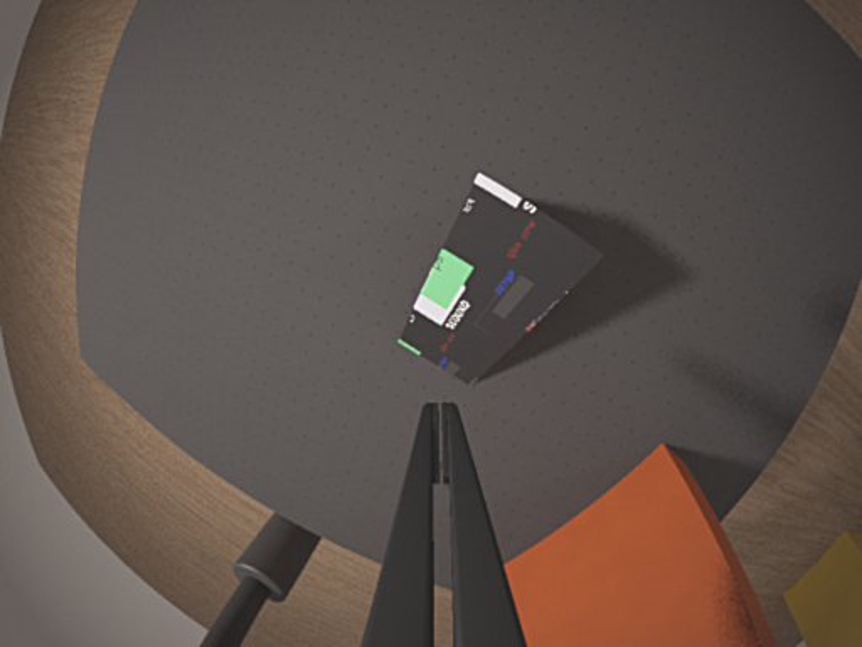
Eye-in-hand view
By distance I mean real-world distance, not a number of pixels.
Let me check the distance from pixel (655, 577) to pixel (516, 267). 0.20 meters
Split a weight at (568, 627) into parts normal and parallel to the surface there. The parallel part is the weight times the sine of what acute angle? 90 deg
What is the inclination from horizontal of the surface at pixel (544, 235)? 36 deg
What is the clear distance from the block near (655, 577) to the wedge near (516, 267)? 0.15 meters
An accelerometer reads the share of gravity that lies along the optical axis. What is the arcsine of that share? 71 deg
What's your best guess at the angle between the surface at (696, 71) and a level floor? 0 deg
